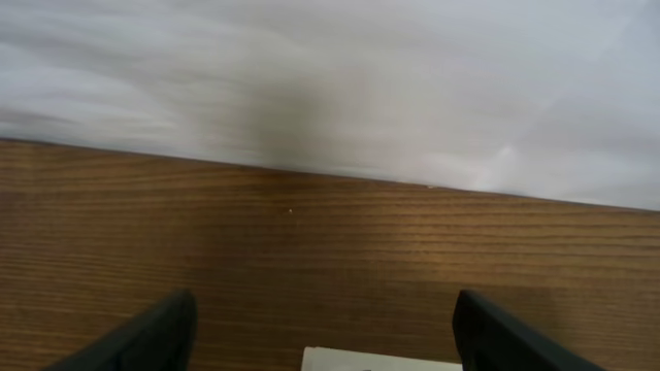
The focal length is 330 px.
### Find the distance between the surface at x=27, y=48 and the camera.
I'd estimate 204 millimetres.

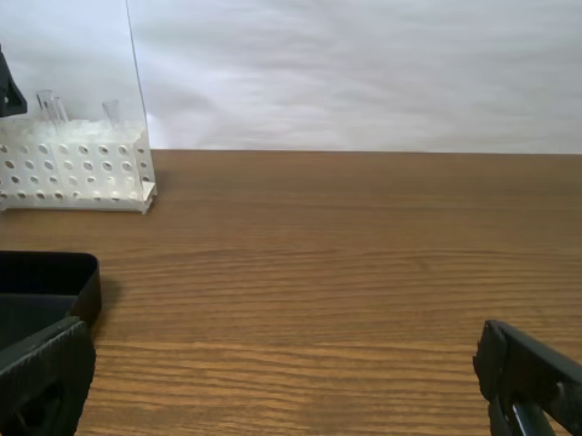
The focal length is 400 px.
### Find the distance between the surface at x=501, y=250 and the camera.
I'd estimate 418 millimetres.

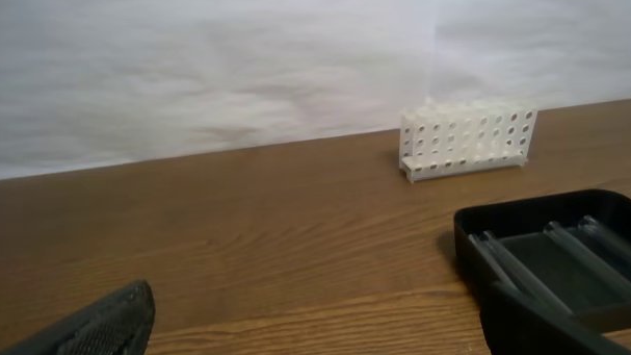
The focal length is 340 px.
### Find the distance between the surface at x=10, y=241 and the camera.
I'd estimate 429 millimetres.

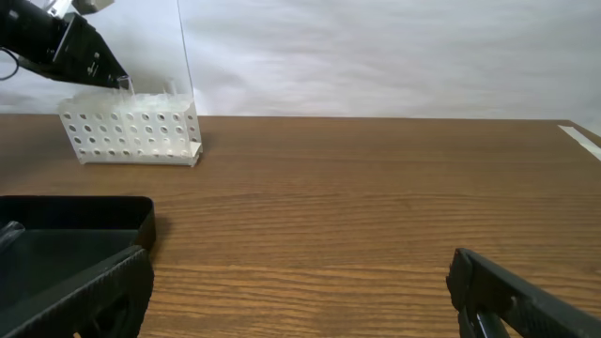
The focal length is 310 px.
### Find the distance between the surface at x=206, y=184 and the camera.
I'd estimate 426 millimetres.

